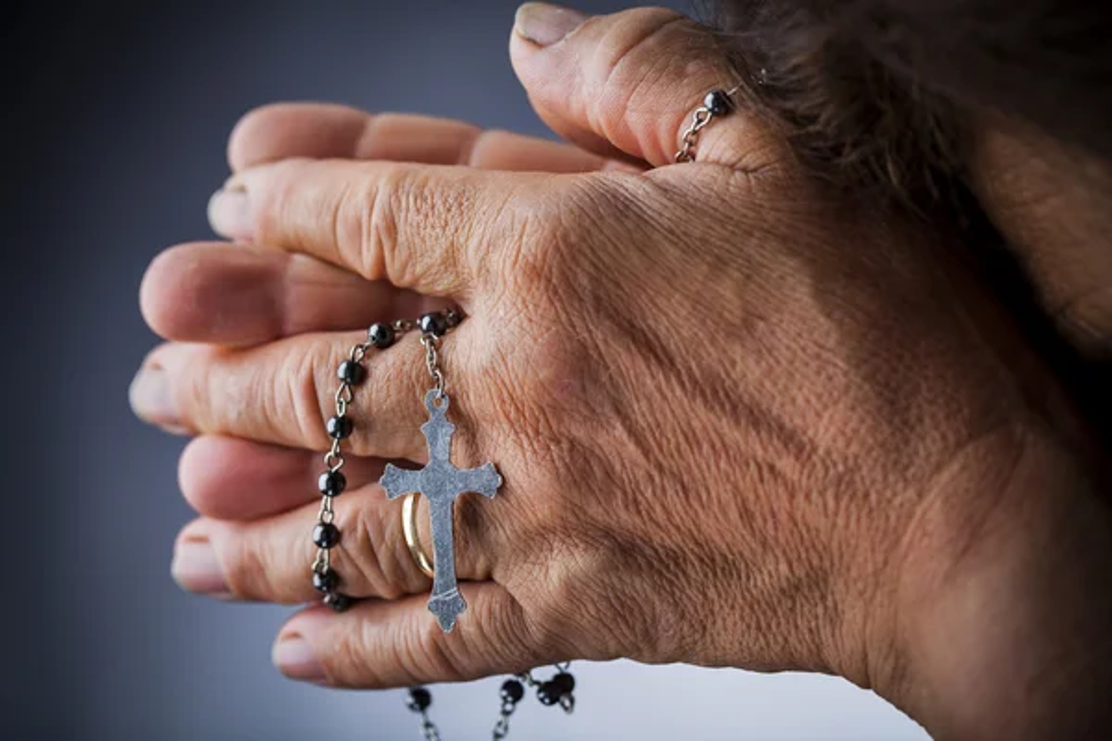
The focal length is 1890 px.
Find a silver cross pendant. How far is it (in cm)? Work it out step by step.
Position in the image: (442, 502)
Edge pixels: (436, 389), (447, 632)
Apparent span = sqrt((447 - 436)^2 + (632 - 389)^2) = 243 px
Actual span: about 4.1 cm
Depth = focal length * actual span / apparent span = 1890 * 4.1 / 243 = 31.9 cm
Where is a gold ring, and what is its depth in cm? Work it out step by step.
Position in the image: (414, 534)
Edge pixels: (406, 495), (425, 575)
Apparent span = sqrt((425 - 406)^2 + (575 - 495)^2) = 82 px
Actual span: about 1.4 cm
Depth = focal length * actual span / apparent span = 1890 * 1.4 / 82 = 32.3 cm
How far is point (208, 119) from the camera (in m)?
0.482
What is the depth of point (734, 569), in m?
0.309
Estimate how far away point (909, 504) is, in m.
0.294
